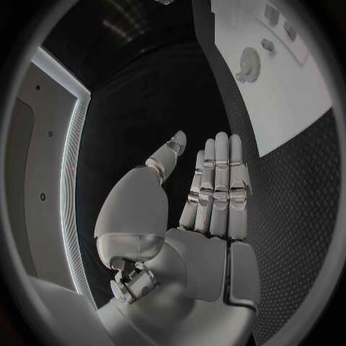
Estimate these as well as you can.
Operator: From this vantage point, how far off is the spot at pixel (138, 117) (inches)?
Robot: The depth of the spot at pixel (138, 117) is 32.6in.
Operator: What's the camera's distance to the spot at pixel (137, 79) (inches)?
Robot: The spot at pixel (137, 79) has a depth from the camera of 37.9in.
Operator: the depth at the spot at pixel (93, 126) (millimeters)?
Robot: The spot at pixel (93, 126) appears at a camera distance of 1098mm.
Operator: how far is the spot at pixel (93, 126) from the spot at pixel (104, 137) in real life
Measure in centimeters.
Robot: A string stretched from the spot at pixel (104, 137) to the spot at pixel (93, 126) would measure 46.3cm.
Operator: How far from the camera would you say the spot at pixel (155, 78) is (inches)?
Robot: The range from the camera to the spot at pixel (155, 78) is 34.3in.
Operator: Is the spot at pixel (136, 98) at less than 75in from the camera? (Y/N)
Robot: Y
